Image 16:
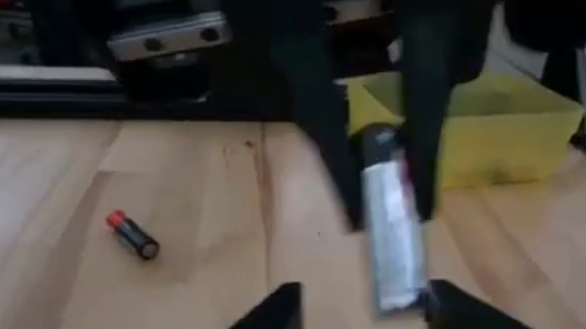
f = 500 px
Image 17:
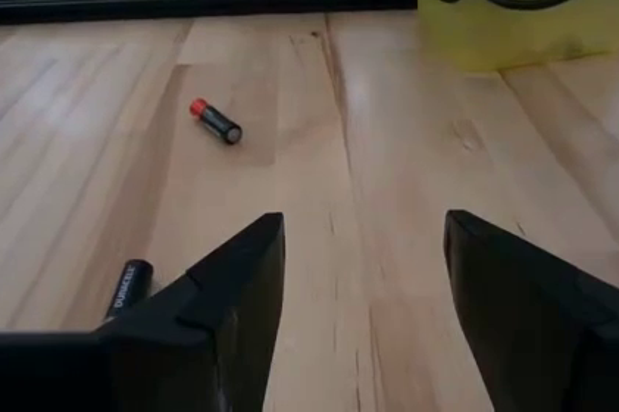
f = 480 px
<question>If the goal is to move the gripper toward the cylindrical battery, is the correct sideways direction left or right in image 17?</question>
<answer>left</answer>
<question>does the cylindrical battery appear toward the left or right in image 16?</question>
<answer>right</answer>
